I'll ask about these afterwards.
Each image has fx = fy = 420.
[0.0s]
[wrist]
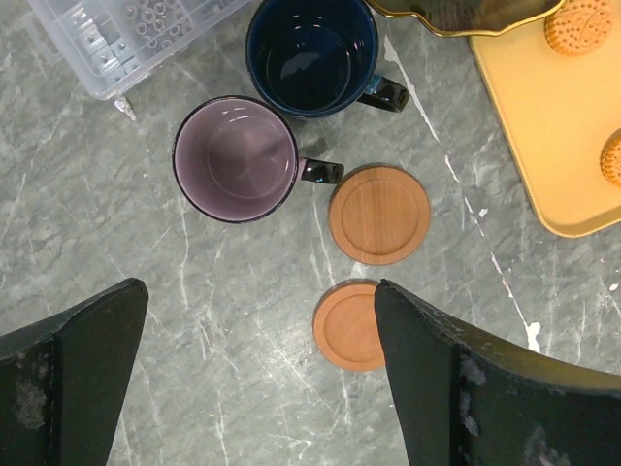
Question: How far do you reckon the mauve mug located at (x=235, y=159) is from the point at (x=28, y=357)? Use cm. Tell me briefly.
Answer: About 30.7 cm.

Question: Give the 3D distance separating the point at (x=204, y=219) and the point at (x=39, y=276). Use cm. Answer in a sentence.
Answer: They're about 17.8 cm apart.

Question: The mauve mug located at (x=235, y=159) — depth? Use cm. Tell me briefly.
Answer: Roughly 36.9 cm.

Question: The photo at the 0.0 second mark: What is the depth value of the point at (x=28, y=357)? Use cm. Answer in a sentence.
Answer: It's about 7.6 cm away.

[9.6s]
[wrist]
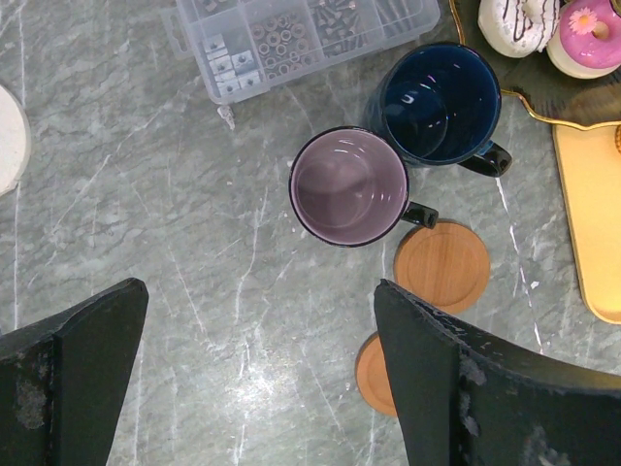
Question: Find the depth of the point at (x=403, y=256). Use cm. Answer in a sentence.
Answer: That's 40.3 cm.

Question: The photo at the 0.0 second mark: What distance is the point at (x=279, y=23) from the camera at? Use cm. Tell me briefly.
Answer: Maybe 31.0 cm.

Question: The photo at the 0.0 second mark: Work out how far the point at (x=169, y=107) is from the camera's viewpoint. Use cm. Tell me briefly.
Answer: 36.5 cm.

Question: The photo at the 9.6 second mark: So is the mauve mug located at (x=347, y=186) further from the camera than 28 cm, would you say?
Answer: Yes.

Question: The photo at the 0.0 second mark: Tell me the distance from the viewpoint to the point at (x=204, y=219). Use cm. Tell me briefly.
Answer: Estimated at 38.5 cm.

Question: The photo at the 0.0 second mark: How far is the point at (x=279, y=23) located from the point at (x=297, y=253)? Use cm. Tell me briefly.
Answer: Approximately 19.4 cm.

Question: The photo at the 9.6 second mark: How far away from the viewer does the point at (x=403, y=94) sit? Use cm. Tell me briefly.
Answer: About 38.6 cm from the camera.

